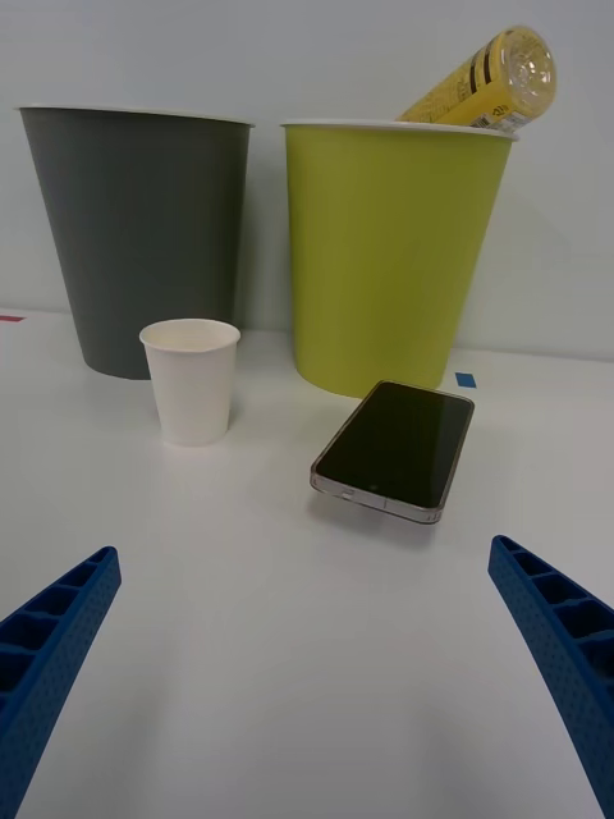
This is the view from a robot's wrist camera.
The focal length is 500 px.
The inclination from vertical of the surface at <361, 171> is 9°.
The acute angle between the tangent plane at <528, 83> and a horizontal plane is 69°.
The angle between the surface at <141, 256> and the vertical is 10°.
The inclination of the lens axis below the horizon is 27°.
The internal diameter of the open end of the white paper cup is 64 millimetres.
